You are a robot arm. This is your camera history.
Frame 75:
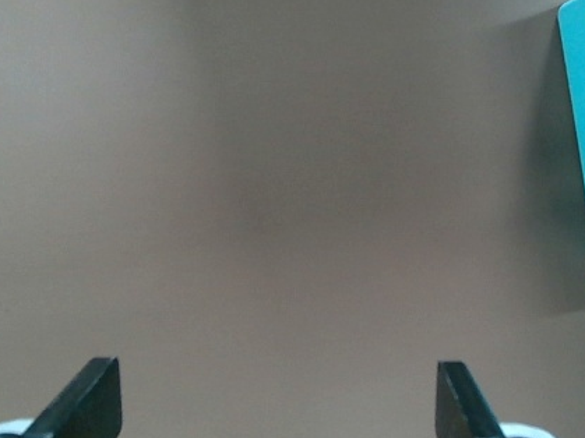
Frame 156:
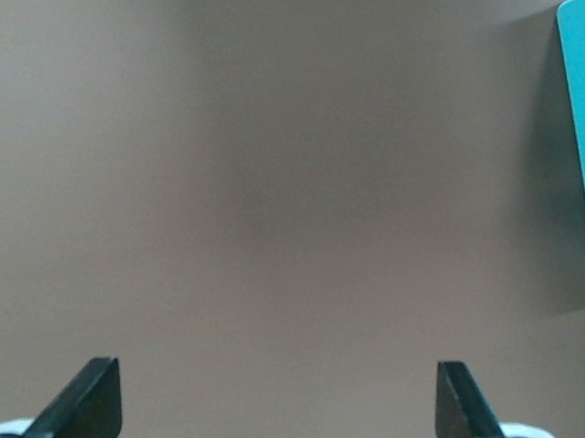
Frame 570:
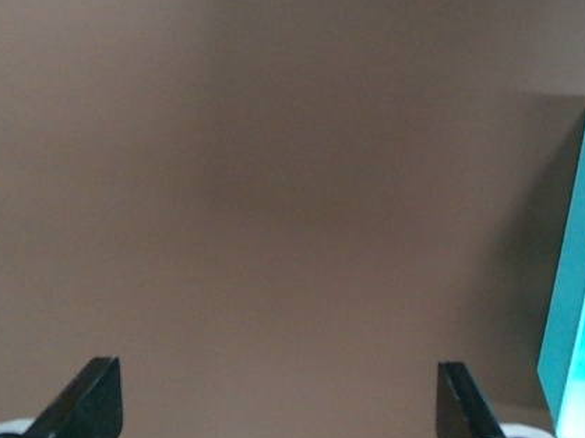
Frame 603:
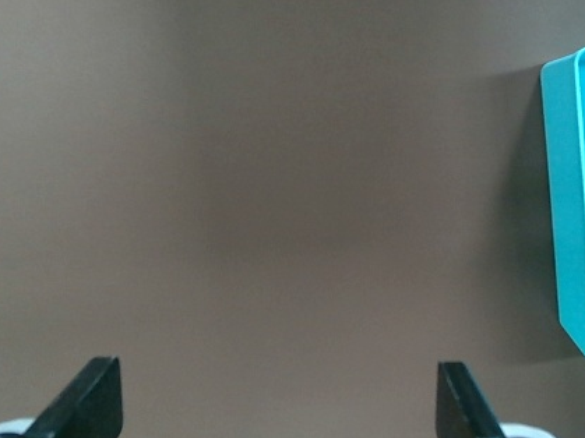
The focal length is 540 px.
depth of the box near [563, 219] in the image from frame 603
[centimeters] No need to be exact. 54 cm.
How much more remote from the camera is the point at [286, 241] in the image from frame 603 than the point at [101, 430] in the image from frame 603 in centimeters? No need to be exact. 45 cm.
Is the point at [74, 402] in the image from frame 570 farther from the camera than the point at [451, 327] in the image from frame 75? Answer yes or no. No.
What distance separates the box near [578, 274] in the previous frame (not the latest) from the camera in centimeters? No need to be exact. 47 cm.
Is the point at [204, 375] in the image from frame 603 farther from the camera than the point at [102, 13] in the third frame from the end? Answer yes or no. Yes.
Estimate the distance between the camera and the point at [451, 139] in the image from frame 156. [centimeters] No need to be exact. 57 cm.
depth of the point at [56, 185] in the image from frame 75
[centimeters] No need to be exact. 60 cm.
